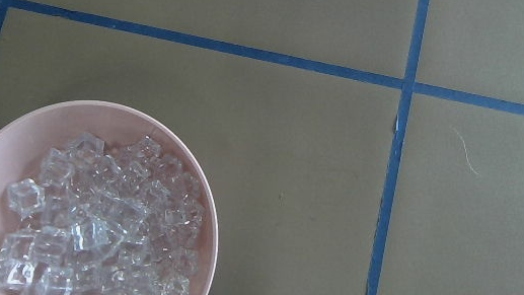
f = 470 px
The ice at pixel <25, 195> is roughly 1.1 in across.
